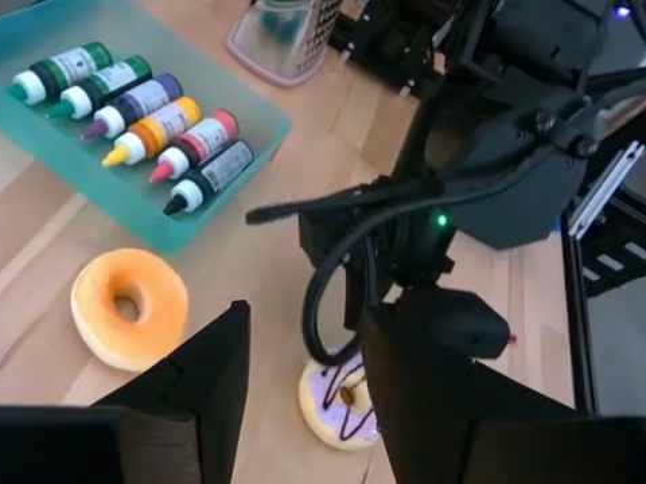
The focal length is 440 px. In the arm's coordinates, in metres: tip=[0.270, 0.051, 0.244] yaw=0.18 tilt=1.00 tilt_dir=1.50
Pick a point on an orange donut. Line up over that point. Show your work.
Orange donut: pixel (128, 305)
Spot straight below the gripper: (150, 466)
Error right in the image ≈ -0.036 m
Error up in the image ≈ 0.110 m
Image right, in the arm's axes = (cos(yaw), sin(yaw)) = (cos(0.18), sin(0.18)) = (0.984, 0.179)
Image up, in the arm's axes = (-sin(yaw), cos(yaw)) = (-0.179, 0.984)
Move = error right × image right + error up × image up = -0.036 × (0.984, 0.179) + 0.110 × (-0.179, 0.984) = (-0.055, 0.102) m
Target = tip + move = (0.270, 0.051) + (-0.055, 0.102) = (0.215, 0.153) m
Length of the move = √((-0.055)² + 0.102²) = 0.116 m
Lined up before the move (within 0.02 m)? 0.116 ≥ 0.02, so no
